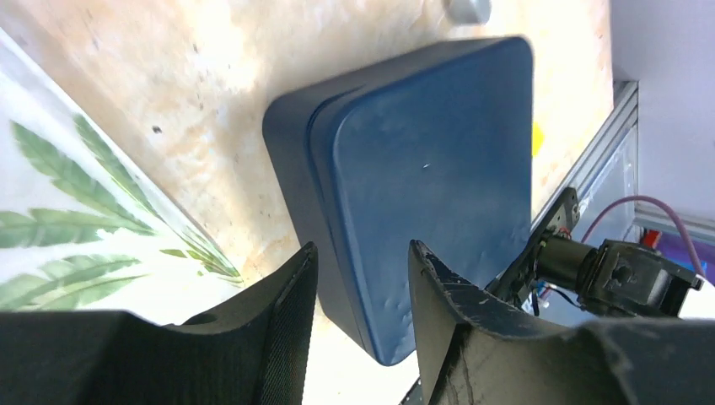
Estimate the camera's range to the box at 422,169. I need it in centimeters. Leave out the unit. 21.3
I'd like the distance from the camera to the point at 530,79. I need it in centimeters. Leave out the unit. 26.0
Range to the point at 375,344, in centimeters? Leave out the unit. 23.4
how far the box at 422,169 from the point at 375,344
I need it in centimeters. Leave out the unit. 11.6
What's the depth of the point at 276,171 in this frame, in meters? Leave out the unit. 0.226
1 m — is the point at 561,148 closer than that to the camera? yes
